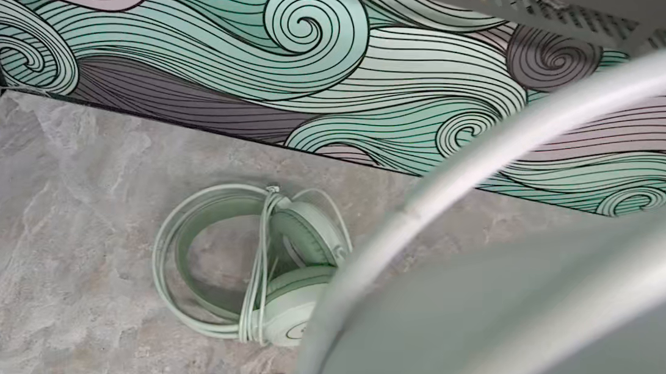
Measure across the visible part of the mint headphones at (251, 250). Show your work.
True span ≈ 17.7 cm
Edge pixels: (242, 340), (258, 187)
Apparent span = √((258 - 242)² + (340 - 187)²) = 154 px
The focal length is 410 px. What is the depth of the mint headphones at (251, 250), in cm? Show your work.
Depth = focal length · true span / apparent span = 410 · 17.7 / 154 = 47.1 cm
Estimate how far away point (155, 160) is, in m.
0.585
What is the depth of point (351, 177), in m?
0.637
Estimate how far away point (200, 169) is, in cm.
59.1
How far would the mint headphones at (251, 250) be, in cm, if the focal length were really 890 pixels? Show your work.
Depth = focal length · true span / apparent span = 890 · 17.7 / 154 = 102.3 cm
